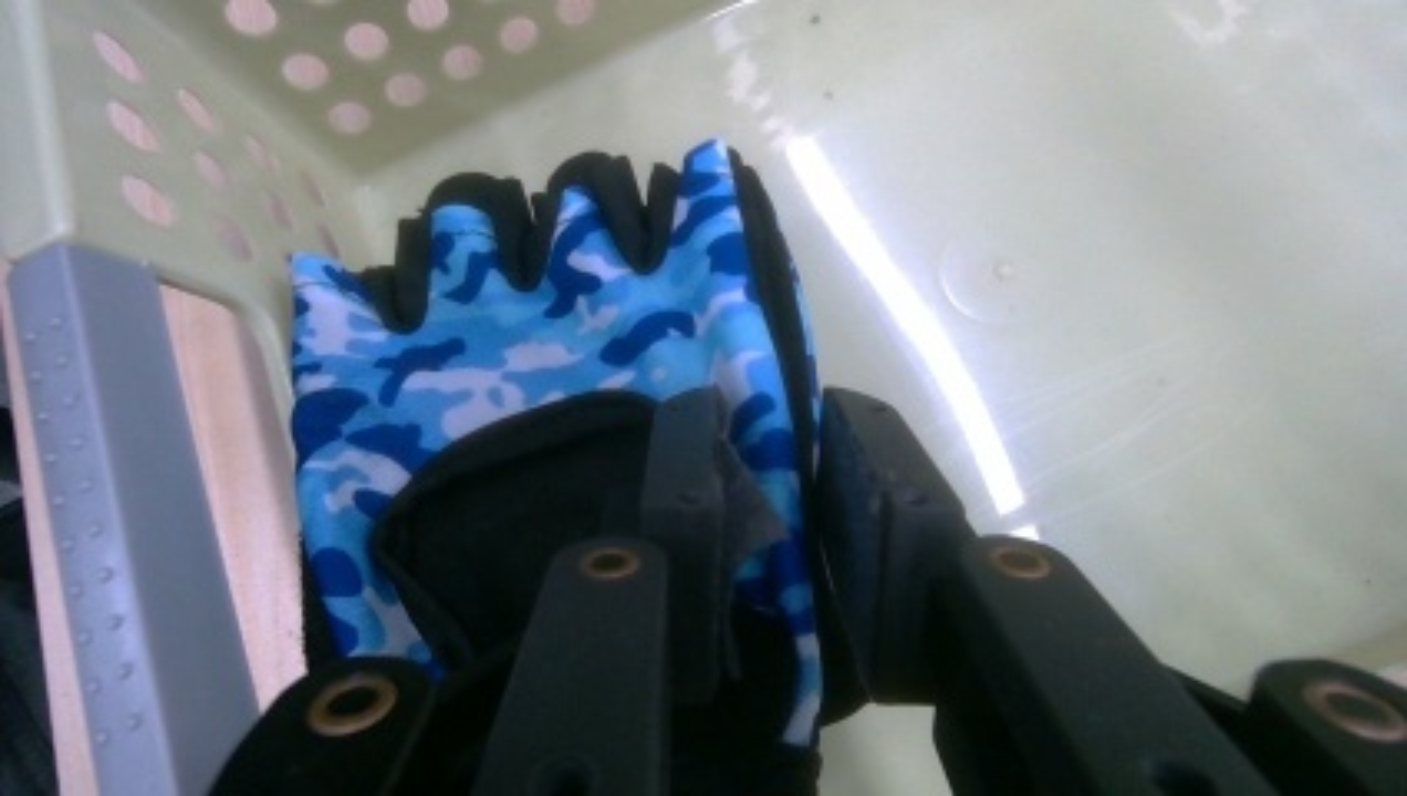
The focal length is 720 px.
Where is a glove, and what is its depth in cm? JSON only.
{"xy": [496, 356], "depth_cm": 10.8}
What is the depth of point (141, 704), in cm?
8.3
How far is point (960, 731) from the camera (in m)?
0.063
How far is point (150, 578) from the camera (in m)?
0.088
